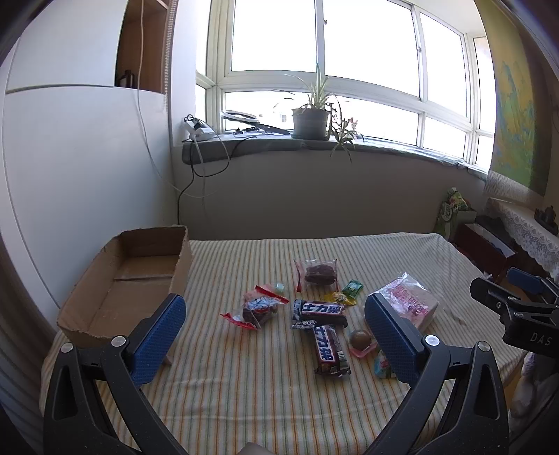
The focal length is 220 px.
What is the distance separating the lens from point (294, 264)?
0.39 meters

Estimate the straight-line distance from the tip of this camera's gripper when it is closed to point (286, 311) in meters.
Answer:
0.18

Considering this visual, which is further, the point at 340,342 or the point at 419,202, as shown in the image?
the point at 419,202

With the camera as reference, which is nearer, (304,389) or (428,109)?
(304,389)

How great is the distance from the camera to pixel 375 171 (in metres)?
0.73

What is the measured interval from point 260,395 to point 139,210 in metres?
0.54

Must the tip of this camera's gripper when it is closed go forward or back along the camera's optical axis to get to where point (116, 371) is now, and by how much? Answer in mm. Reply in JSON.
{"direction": "back", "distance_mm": 87}

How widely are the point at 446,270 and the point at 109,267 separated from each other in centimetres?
67.8

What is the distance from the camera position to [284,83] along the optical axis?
118.4 centimetres

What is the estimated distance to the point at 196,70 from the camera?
0.78m

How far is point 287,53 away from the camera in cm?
109.5

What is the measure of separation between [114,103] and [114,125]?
58 millimetres

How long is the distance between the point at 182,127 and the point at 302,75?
949 mm

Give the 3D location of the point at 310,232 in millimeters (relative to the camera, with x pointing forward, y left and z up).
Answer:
(816, -134, 1)

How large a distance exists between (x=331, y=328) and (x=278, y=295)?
93 millimetres

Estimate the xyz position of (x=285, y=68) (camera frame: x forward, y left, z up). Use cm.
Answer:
(115.3, -6.5, 111.6)

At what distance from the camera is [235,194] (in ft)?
2.42

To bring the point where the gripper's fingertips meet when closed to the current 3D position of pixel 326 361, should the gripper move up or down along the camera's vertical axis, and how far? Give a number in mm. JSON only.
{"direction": "down", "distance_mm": 105}

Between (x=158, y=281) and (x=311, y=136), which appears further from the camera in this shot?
(x=311, y=136)

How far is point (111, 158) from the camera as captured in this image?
1.194 feet

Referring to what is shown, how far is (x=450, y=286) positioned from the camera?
30.3 cm

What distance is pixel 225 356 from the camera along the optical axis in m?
0.22

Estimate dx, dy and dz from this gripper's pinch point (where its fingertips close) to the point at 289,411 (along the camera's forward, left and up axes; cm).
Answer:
(3.1, -1.4, -14.4)

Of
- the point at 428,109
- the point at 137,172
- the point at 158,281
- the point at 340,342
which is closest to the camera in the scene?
the point at 340,342

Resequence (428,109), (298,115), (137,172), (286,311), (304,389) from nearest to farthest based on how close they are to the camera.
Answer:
1. (304,389)
2. (286,311)
3. (137,172)
4. (298,115)
5. (428,109)

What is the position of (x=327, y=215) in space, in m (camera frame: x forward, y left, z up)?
(0.792, -0.196, 0.064)

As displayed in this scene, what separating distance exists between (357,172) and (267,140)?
1.123 ft
